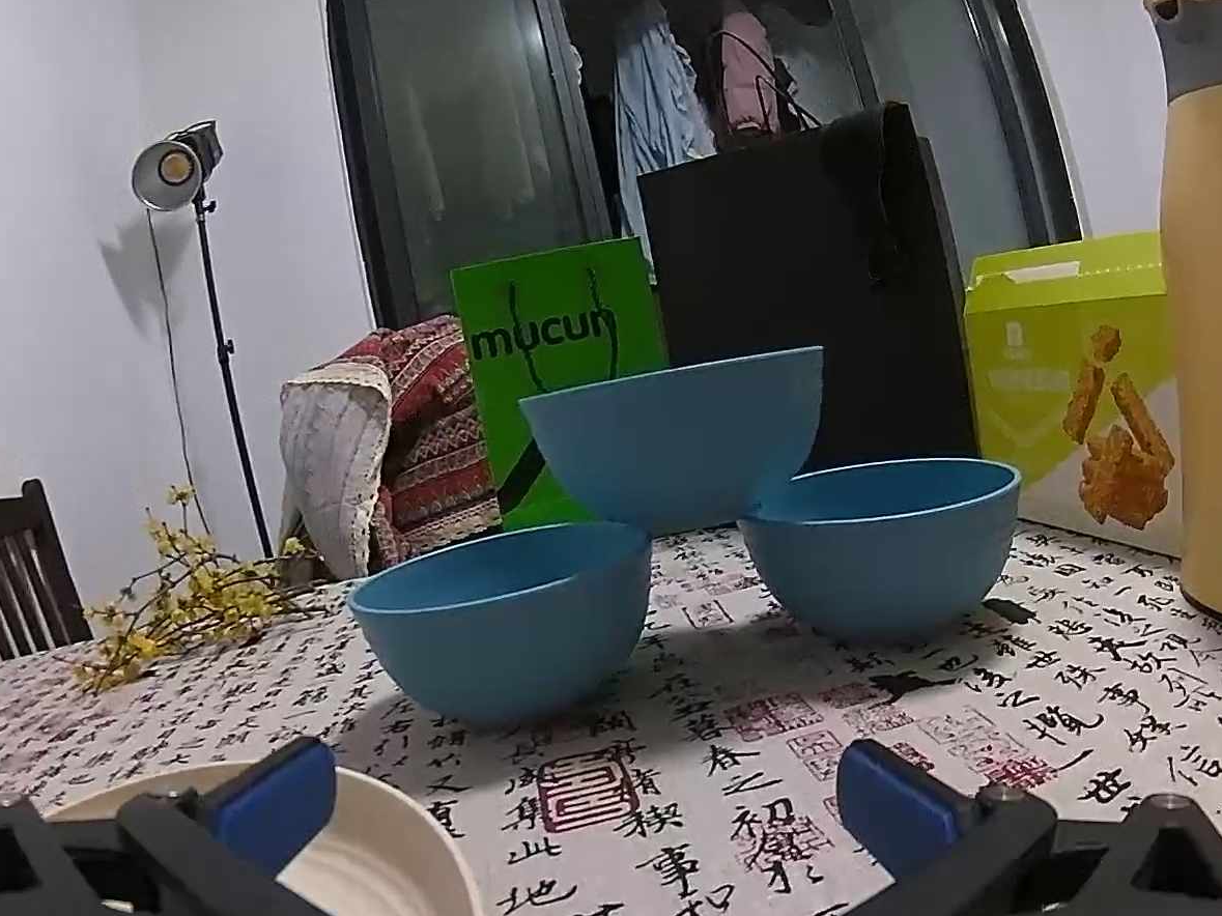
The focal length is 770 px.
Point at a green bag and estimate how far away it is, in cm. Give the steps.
Pixel: (561, 317)
Edge pixels: (476, 403), (667, 363)
Span in pixels = sqrt((667 - 476)^2 + (403 - 363)^2) = 195 px
Actual span ≈ 17.4 cm
Depth = focal length * actual span / span in pixels = 770 * 17.4 / 195 = 68.7 cm
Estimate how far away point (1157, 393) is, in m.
0.357
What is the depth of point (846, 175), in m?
0.537
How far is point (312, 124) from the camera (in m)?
1.849
